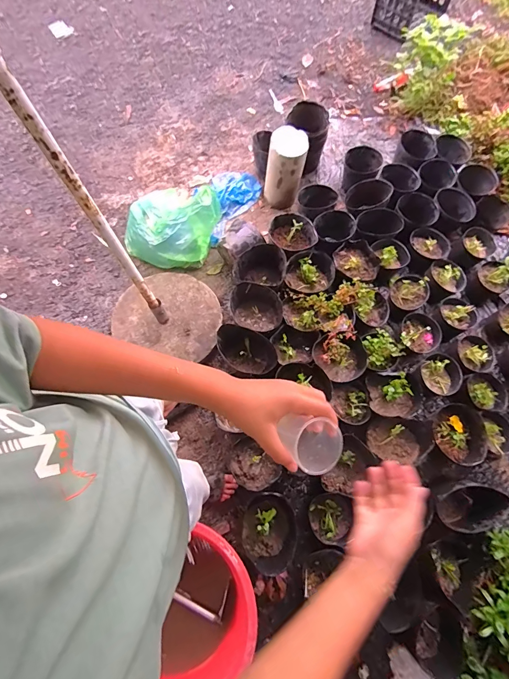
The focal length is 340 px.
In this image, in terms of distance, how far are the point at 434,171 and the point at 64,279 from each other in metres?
1.685

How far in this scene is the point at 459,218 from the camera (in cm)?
150.7

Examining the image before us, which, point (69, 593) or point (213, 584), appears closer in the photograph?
point (69, 593)

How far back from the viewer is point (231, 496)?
1155 millimetres

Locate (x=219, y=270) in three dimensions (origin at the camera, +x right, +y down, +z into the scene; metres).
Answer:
(-0.149, -0.291, 1.507)

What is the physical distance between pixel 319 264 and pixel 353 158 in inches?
24.06

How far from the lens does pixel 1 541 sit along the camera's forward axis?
0.552 ft

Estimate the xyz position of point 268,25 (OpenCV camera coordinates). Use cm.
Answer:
(8.7, -184.2, 214.5)

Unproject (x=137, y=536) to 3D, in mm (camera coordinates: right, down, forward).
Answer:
(-91, 152, 261)

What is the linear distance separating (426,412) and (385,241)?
711 mm

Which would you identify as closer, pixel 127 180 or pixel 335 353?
pixel 335 353

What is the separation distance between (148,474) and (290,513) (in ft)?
2.951

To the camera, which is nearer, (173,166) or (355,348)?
(355,348)

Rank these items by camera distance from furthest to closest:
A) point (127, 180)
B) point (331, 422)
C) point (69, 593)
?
point (127, 180)
point (331, 422)
point (69, 593)

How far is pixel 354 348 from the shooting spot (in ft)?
4.082

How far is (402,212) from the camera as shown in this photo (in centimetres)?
151.1

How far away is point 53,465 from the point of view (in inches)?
8.96

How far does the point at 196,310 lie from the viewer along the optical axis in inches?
53.66

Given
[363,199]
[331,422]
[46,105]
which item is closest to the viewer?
[331,422]

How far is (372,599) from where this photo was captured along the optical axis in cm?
35.0

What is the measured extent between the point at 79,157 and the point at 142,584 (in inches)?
76.98

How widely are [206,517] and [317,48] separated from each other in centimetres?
246.8

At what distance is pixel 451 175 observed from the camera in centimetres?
158.2
